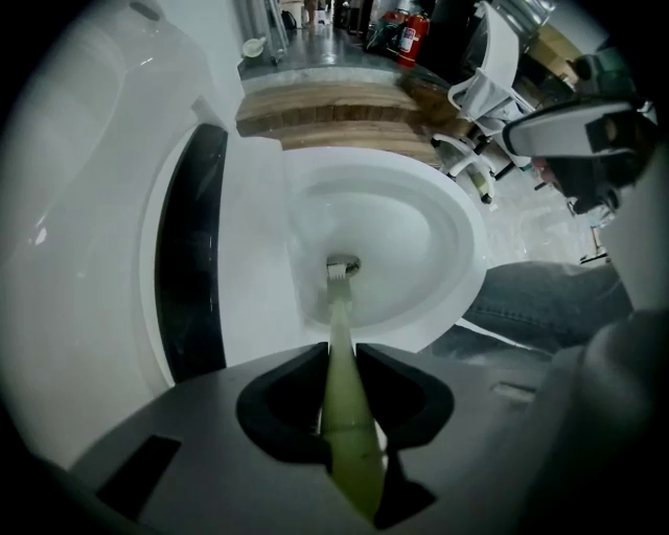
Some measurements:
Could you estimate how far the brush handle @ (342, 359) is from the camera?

about 96 millimeters

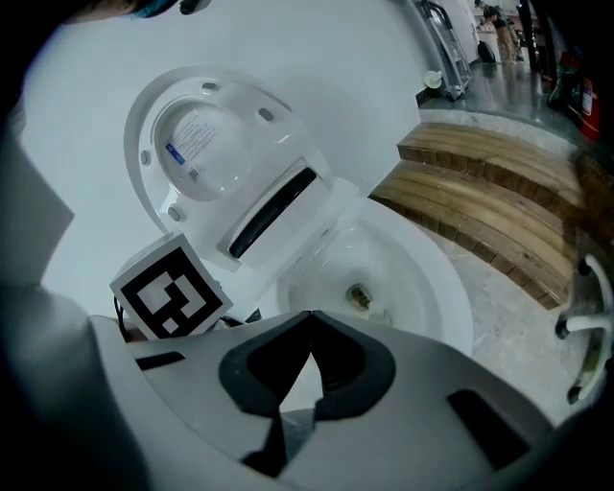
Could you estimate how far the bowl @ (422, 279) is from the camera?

about 196 millimeters

